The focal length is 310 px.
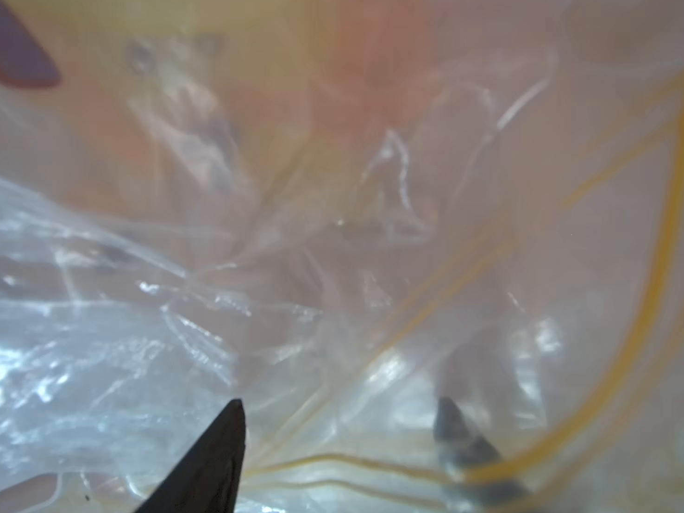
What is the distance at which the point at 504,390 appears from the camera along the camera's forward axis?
0.331ft

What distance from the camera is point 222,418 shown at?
87 millimetres

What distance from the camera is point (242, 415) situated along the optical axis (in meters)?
0.098

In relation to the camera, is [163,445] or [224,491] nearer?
[224,491]

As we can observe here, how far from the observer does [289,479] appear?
135mm

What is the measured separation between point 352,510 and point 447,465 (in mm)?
46

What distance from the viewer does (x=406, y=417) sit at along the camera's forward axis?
0.113m

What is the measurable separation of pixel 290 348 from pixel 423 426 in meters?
0.054

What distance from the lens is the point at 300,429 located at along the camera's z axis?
0.415ft

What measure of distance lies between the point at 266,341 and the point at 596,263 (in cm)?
10.7

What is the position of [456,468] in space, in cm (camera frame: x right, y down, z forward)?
(3.0, 5.1, 8.4)

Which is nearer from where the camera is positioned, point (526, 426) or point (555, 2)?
point (555, 2)

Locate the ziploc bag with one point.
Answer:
(81, 333)

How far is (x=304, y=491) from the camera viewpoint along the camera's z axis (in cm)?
13.5

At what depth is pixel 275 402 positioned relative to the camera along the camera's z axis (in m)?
0.126

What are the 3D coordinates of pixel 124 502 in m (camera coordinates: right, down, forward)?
(-0.117, 0.122, 0.170)

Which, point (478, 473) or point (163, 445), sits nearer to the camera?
point (478, 473)

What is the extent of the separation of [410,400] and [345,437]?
31 millimetres
